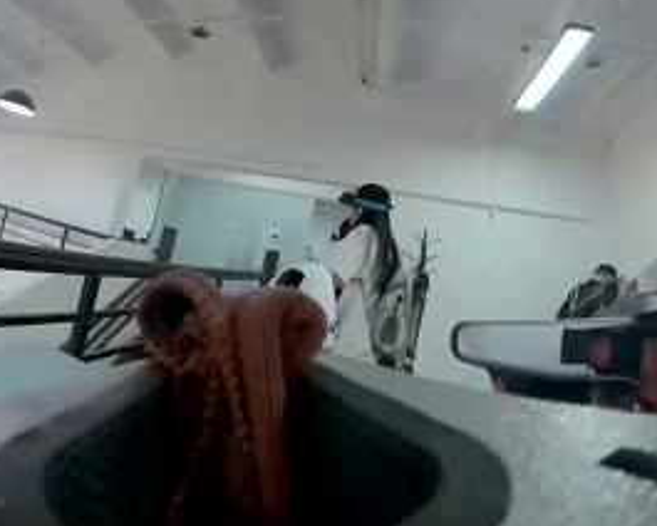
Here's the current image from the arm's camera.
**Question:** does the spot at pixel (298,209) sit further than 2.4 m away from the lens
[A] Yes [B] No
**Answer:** [A]

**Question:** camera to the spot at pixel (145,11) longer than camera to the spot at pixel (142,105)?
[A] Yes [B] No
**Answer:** [B]

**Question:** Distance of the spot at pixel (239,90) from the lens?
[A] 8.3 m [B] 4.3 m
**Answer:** [B]

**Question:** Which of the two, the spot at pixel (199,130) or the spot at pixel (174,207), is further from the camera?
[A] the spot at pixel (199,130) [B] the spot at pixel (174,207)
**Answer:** [B]

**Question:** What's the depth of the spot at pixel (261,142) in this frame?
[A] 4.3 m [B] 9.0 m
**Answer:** [A]

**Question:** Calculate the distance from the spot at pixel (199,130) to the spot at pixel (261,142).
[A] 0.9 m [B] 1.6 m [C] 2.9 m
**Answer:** [A]

